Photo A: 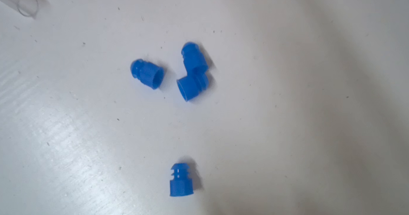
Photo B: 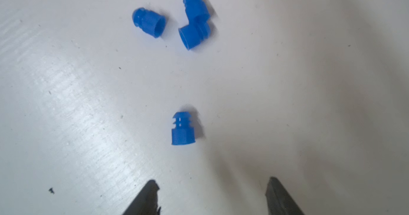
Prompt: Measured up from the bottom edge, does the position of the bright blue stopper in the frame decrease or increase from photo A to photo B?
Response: increase

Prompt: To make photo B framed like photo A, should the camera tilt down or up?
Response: up

